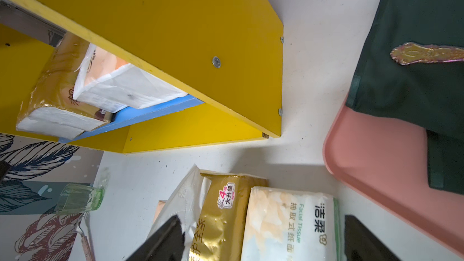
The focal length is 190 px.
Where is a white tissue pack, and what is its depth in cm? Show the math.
Pixel: (290, 239)
Edges: (244, 236), (337, 236)
Size in pixels = 337 - 244 = 93 px
True size ≈ 9.1 cm
Depth = focal length × true size / size in pixels = 190 × 9.1 / 93 = 18.6 cm
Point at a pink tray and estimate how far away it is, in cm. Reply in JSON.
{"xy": [374, 149], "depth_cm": 20.3}
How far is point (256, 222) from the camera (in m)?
0.193
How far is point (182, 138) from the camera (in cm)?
39.5
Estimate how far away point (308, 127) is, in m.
0.255
